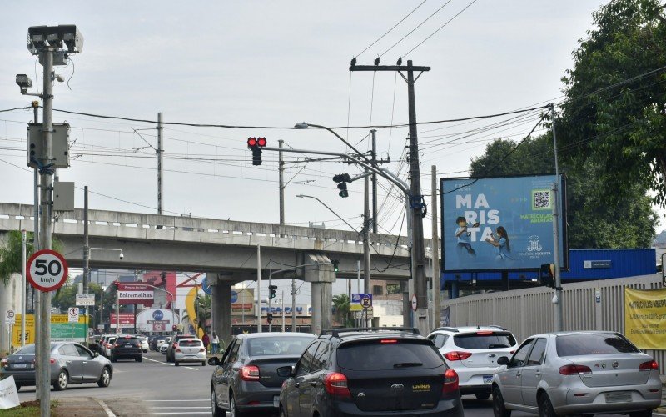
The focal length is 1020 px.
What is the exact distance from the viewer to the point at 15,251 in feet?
171

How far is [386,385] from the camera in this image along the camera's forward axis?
37.3 feet

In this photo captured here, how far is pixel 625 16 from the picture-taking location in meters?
33.0

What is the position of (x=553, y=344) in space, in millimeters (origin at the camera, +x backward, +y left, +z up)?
(-15820, -3418, -2113)

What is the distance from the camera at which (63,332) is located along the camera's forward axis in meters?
66.3

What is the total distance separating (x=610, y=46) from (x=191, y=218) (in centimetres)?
3103

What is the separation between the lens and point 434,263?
3428cm

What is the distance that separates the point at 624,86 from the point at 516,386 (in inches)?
673

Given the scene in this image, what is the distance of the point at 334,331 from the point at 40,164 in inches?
294

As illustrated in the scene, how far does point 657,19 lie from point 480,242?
15436 millimetres

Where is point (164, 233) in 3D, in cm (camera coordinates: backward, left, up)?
(-5619, 929, -135)

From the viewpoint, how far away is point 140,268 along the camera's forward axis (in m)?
59.7

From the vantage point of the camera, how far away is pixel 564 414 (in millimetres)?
15266

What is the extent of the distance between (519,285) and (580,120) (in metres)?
26.5

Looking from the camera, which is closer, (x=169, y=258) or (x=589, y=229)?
(x=169, y=258)

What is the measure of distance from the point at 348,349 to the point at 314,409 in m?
0.89

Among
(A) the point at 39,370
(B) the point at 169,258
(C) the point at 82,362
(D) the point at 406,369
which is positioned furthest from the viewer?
(B) the point at 169,258

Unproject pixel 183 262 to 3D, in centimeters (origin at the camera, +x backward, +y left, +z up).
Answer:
(-5850, 858, -308)

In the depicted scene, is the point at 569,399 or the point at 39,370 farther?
the point at 39,370

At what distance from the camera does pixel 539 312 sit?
34.7 metres

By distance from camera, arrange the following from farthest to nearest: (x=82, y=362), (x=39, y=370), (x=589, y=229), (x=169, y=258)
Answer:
(x=589, y=229) → (x=169, y=258) → (x=82, y=362) → (x=39, y=370)

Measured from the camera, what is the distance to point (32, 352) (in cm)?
3216

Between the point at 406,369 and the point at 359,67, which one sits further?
the point at 359,67
